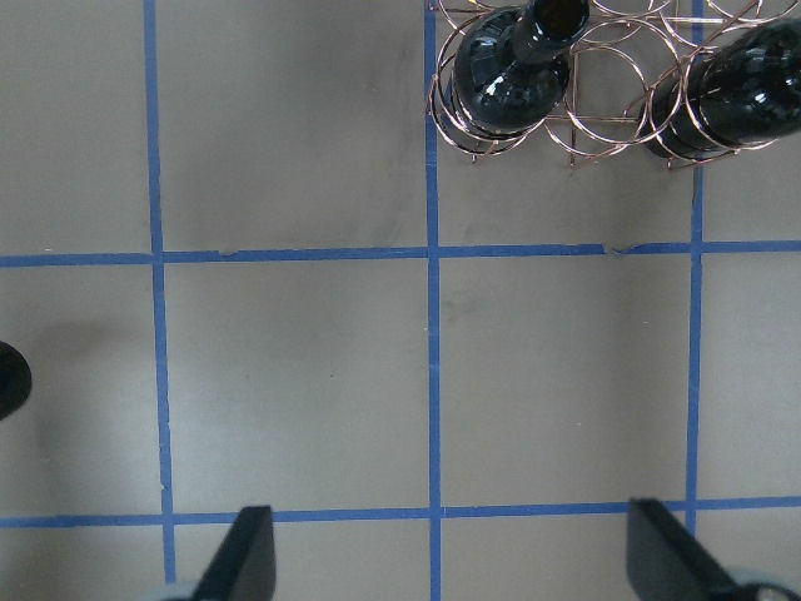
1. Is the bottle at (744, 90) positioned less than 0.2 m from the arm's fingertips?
No
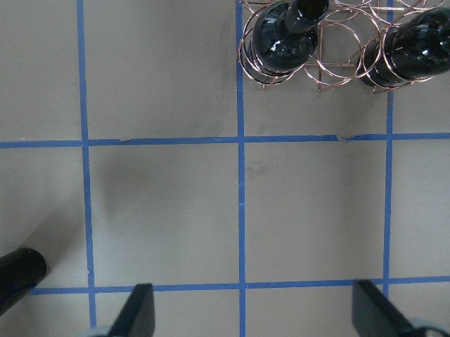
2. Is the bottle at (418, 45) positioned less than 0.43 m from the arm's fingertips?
Yes
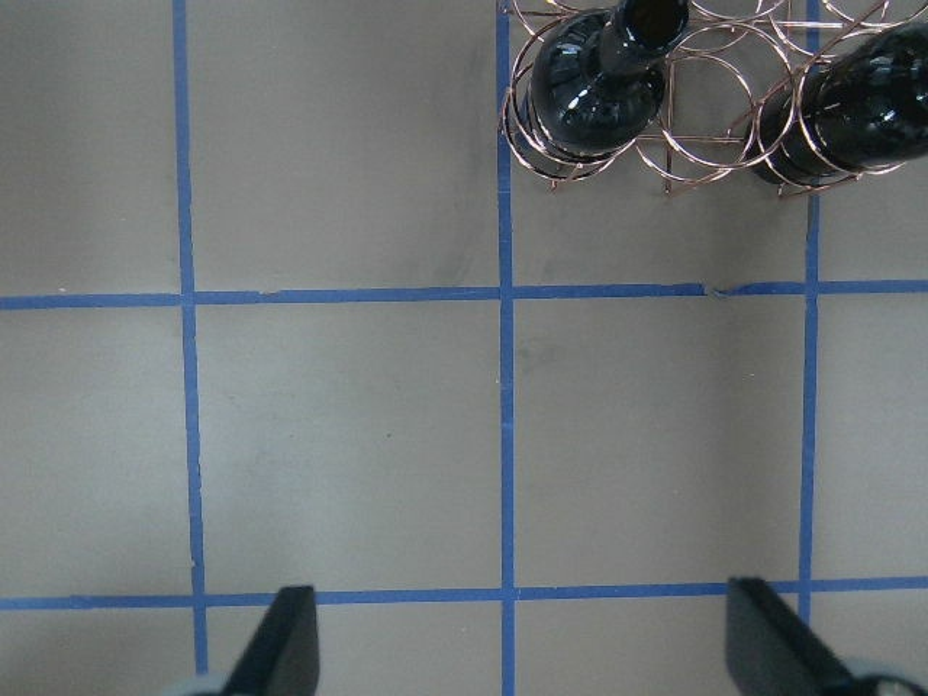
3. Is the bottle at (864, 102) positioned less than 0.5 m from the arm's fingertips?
Yes
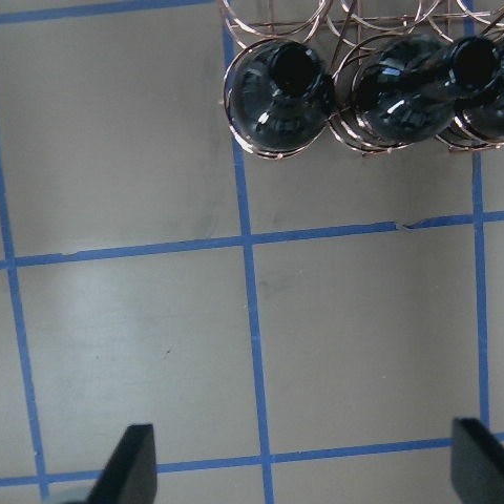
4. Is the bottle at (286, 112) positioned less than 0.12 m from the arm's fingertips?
No
